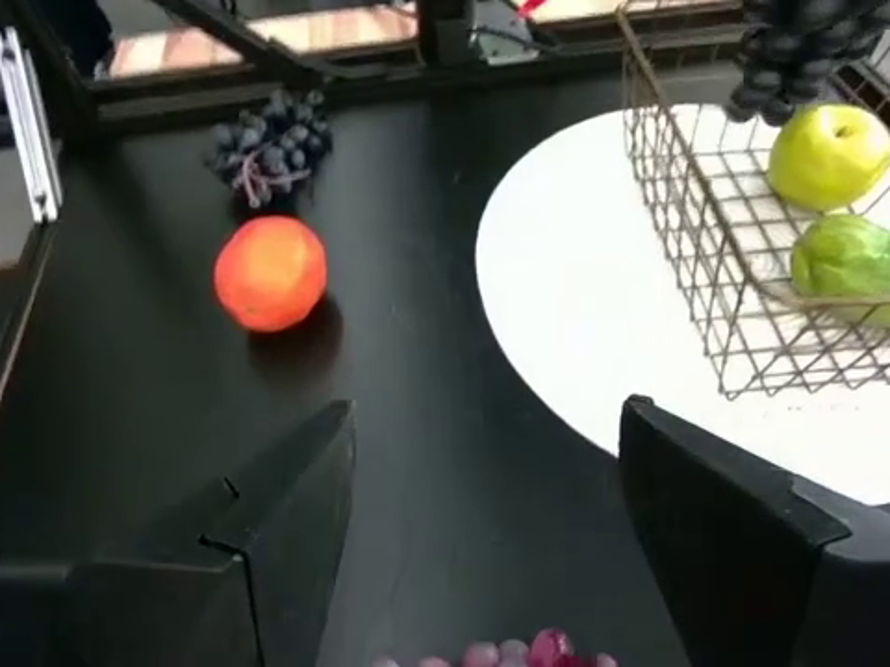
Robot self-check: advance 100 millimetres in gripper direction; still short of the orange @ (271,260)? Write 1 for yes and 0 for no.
1
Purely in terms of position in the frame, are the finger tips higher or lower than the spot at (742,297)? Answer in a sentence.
The finger tips are lower in the frame.
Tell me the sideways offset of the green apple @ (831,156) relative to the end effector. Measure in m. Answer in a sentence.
Centering the tool tip on the green apple @ (831,156) calls for a sideways translation of 0.254 metres to the right.
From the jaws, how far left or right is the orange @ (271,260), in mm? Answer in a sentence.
The side-to-side move that centers the gripper on the orange @ (271,260) is 117 millimetres to the left.
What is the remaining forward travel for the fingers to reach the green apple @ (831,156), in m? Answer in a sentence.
Moving straight along its axis, the tool tip reaches the level of the green apple @ (831,156) after 0.327 metres.
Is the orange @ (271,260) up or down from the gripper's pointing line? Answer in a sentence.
In the gripper frame, the vertical direction toward the orange @ (271,260) is down.
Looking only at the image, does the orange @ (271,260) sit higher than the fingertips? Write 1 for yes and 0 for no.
1.
